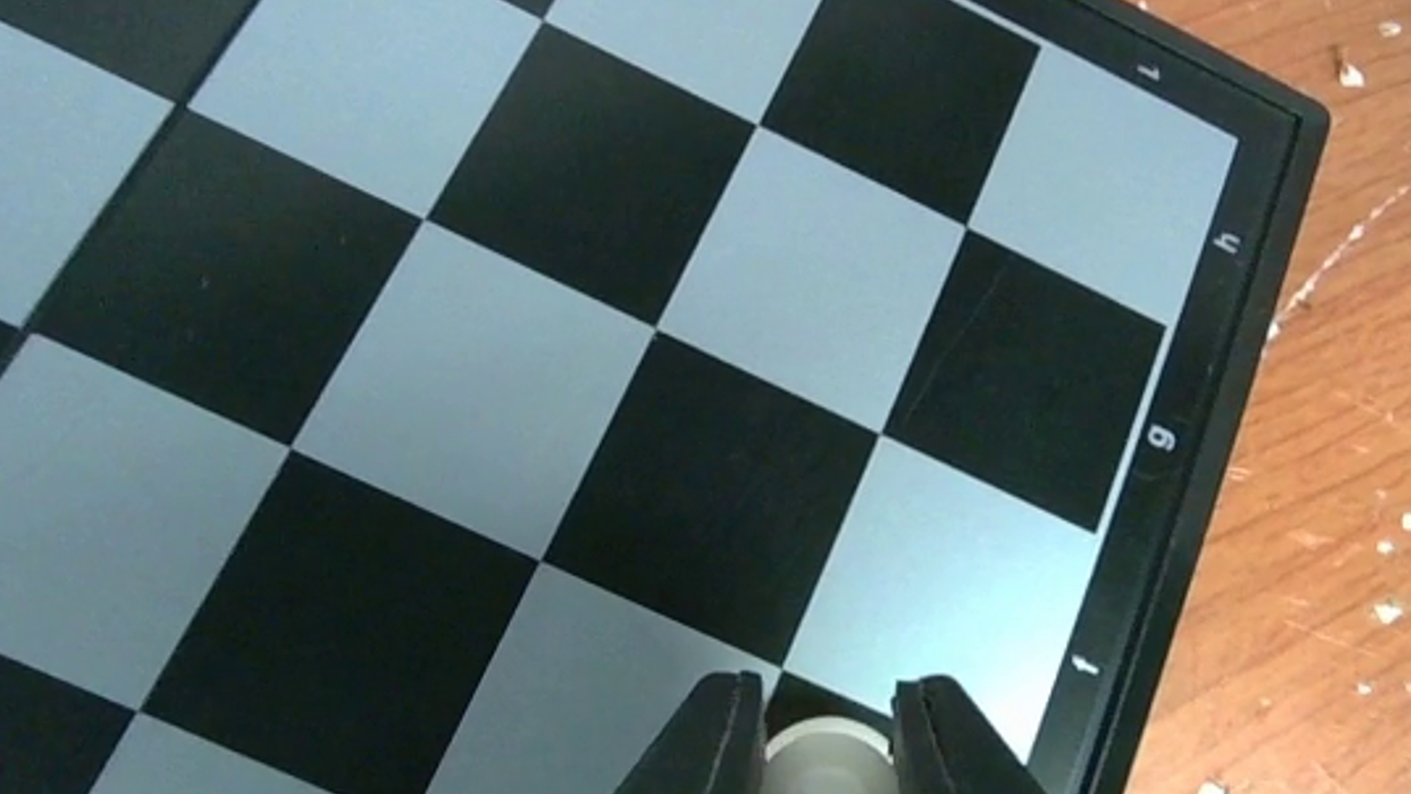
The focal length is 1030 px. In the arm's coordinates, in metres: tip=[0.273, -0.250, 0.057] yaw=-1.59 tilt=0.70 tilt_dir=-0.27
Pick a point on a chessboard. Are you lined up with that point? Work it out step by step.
Chessboard: at (582, 258)
Where the gripper would land if lowered straight down: (831, 744)
Gap right in the picture ≈ -0.026 m
Gap up in the picture ≈ 0.056 m
Picture right, in the arm's axes = (cos(yaw), sin(yaw)) = (cos(-1.59), sin(-1.59)) = (-0.019, -1.000)
Picture up, in the arm's axes = (-sin(yaw), cos(yaw)) = (1.000, -0.019)
Move = gap right × picture right + gap up × picture up = -0.026 × (-0.019, -1.000) + 0.056 × (1.000, -0.019) = (0.056, 0.025) m
New position = tip + move = (0.273, -0.250) + (0.056, 0.025) = (0.329, -0.225) m
Length of the move = √(0.056² + 0.025²) = 0.061 m
Lined up (within 0.02 m)? 0.061 ≥ 0.02, so no
